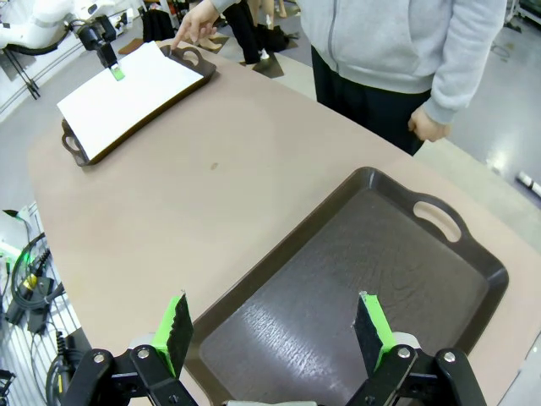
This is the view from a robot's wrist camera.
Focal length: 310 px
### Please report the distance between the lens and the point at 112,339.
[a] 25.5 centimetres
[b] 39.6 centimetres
b

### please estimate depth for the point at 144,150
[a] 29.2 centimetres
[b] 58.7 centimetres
b

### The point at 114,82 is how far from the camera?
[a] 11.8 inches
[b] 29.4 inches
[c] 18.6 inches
b

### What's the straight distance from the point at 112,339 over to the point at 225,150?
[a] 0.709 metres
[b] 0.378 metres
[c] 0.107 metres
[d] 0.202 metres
b

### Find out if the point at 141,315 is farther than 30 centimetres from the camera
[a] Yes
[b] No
a

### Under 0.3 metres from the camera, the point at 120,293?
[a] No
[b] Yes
a

